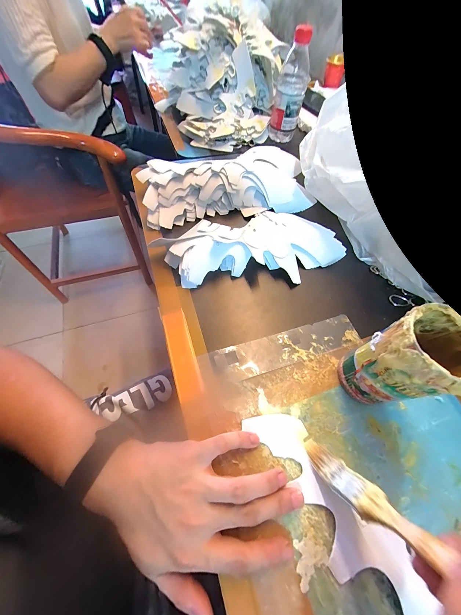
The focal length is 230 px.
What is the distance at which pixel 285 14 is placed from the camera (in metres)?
0.90

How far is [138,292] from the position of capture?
116.4 centimetres

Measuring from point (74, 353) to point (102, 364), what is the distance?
0.14m

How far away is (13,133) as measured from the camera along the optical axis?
23.18 inches

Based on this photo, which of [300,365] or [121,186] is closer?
[300,365]

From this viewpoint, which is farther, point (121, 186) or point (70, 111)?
point (121, 186)

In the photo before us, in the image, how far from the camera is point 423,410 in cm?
26.4

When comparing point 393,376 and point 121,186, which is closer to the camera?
point 393,376

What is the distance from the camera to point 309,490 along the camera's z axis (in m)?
0.22

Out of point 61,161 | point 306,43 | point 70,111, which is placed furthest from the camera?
point 61,161

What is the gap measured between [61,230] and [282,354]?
1.56m

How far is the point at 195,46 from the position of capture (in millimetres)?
488

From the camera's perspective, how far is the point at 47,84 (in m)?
0.59

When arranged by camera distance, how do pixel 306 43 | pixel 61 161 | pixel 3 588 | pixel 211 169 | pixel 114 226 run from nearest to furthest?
pixel 3 588, pixel 211 169, pixel 306 43, pixel 61 161, pixel 114 226

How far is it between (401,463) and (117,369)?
1.03 metres

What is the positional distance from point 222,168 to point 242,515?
1.502 feet

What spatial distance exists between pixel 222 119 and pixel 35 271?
37.59 inches

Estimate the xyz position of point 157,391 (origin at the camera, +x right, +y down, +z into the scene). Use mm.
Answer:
(-146, 167, 460)

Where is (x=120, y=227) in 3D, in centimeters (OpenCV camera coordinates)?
(-65.0, -47.5, 136.5)

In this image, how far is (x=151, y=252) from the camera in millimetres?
359

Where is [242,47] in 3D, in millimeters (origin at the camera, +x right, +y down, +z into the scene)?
(25, -563, 498)

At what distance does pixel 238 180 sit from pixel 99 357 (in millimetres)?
973

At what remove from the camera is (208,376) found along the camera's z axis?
27.1 centimetres
